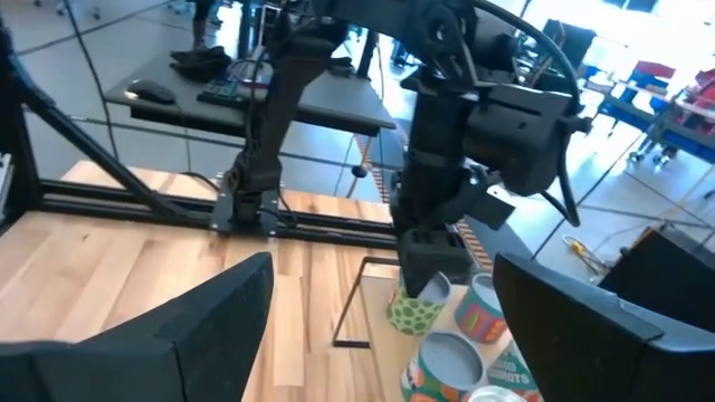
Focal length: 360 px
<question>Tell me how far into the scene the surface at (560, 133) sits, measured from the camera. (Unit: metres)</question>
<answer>around 0.279 m</answer>
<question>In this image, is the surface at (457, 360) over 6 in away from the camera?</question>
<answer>yes</answer>
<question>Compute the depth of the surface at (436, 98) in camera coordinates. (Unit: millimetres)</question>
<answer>around 316 mm</answer>
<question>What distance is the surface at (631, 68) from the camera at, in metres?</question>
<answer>around 3.925 m</answer>
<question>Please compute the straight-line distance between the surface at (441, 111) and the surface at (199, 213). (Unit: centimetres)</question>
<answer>around 54.3 cm</answer>
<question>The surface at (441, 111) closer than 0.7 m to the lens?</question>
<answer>yes</answer>
